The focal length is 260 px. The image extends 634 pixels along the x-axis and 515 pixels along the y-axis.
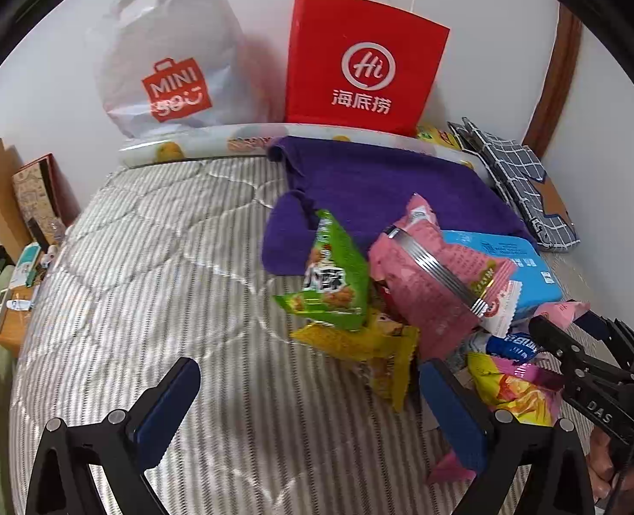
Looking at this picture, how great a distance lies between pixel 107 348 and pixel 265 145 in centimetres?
31.0

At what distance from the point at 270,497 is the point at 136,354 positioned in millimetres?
135

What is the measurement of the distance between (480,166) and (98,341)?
0.610 metres

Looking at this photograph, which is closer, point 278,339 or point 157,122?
point 278,339

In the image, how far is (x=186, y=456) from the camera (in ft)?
0.362

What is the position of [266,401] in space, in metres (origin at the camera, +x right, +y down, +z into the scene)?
(-0.032, 0.090, 0.146)

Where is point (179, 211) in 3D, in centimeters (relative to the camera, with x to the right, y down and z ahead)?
(-15.1, -5.4, 26.2)

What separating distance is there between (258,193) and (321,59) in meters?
0.235

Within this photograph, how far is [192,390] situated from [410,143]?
43.0 cm

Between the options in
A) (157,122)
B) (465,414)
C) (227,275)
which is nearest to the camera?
(465,414)

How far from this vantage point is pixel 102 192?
0.274m

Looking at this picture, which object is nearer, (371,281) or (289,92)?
(371,281)

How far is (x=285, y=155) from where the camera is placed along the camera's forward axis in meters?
0.304

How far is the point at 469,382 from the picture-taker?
142 millimetres

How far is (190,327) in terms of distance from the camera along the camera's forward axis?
174mm

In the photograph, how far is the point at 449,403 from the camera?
7.6 centimetres

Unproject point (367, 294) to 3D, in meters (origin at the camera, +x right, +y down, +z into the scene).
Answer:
(0.029, 0.021, 0.150)

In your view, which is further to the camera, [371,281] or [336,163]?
[336,163]

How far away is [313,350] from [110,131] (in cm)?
59.3

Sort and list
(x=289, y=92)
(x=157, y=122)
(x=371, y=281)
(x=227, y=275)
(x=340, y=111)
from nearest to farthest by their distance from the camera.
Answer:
(x=371, y=281) → (x=227, y=275) → (x=157, y=122) → (x=289, y=92) → (x=340, y=111)

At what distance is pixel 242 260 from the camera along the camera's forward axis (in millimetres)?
226

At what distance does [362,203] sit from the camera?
0.305m

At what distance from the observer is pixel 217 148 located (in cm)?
33.0
